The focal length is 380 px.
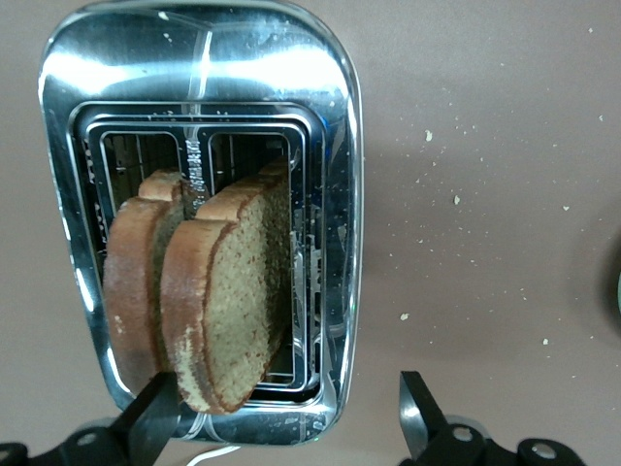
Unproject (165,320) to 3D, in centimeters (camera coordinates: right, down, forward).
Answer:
(-5.8, 3.3, 14.8)

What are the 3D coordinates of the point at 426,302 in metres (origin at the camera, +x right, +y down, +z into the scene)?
(0.117, 0.068, 0.391)

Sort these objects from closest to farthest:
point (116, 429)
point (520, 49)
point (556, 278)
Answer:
point (116, 429)
point (520, 49)
point (556, 278)

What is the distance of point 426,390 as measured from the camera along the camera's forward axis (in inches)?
5.21

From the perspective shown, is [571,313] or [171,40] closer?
[171,40]

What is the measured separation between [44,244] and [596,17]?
555 millimetres

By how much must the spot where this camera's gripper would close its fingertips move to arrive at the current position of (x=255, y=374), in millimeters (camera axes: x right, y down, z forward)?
(-20, 10, 34)

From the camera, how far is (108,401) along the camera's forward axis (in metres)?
0.48

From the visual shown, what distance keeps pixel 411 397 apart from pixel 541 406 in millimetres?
399

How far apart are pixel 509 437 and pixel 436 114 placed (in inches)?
15.25

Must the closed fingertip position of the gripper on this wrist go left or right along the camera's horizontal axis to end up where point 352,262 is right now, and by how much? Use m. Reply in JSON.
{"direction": "right", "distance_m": 0.030}

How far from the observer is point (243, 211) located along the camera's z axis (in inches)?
6.73

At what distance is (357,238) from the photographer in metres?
0.18

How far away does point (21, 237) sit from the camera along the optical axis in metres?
0.40

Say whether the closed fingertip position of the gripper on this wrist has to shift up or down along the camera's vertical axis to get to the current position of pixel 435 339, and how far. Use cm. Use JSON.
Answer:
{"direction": "down", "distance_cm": 4.8}

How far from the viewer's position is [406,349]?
1.356 feet

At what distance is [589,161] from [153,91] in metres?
0.36

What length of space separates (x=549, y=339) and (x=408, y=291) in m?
0.16

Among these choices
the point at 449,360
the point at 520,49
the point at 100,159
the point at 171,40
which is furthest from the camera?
the point at 449,360

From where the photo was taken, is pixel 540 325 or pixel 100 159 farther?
pixel 540 325

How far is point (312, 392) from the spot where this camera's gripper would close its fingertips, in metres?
0.06

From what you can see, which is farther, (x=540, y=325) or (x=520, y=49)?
(x=540, y=325)

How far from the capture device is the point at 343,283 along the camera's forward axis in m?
0.19

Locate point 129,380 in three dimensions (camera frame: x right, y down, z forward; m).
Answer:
(-0.086, 0.066, 0.173)

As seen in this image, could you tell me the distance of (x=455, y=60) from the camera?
31.1 centimetres

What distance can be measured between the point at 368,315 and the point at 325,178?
26.1cm

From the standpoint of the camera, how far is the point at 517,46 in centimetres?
30.4
